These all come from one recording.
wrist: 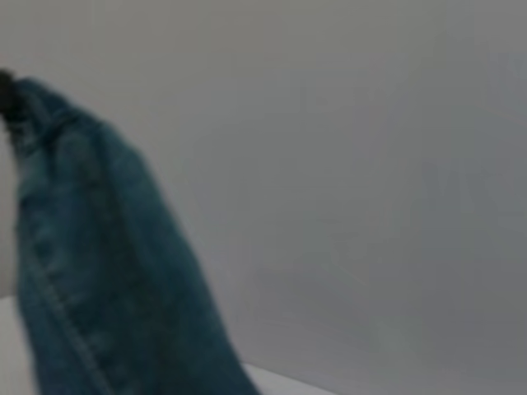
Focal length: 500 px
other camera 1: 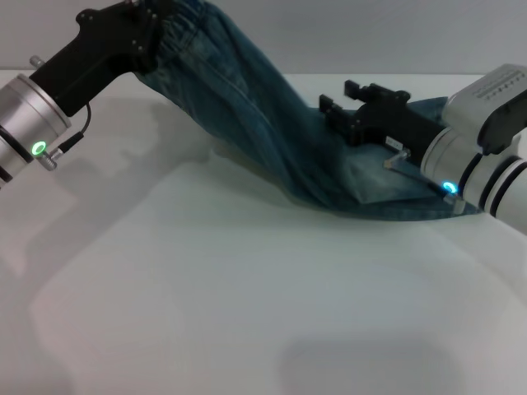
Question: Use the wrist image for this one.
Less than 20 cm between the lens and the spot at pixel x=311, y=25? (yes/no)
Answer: No

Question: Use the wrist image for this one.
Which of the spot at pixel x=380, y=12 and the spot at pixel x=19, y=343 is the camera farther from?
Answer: The spot at pixel x=19, y=343 sits farther back.

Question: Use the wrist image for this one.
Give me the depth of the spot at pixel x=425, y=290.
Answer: The depth is 34.2 cm.

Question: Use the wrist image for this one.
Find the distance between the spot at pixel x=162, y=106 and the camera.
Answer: The camera is 45.7 cm from the spot at pixel x=162, y=106.

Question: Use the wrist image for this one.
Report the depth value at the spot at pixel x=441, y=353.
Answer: Approximately 34.6 cm.

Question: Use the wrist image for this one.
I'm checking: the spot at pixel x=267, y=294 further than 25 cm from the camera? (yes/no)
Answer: Yes

